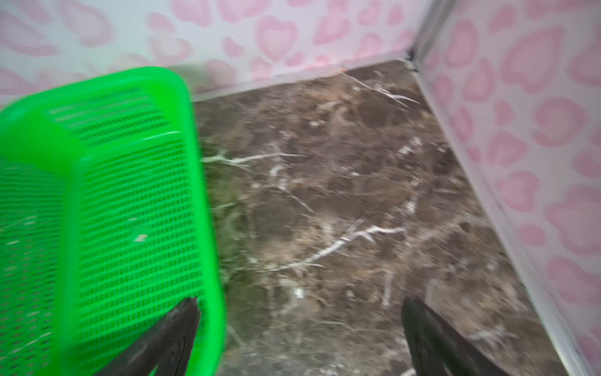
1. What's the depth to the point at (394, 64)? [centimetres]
41.5 centimetres
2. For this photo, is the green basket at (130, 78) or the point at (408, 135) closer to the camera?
The green basket at (130, 78)
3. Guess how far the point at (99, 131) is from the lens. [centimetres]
33.5 centimetres
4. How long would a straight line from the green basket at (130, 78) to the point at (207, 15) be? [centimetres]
14.2 centimetres
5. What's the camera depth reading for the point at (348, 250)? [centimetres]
29.8 centimetres
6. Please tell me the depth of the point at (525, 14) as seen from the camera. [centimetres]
28.1 centimetres
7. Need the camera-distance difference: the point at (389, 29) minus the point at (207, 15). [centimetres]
8.4 centimetres
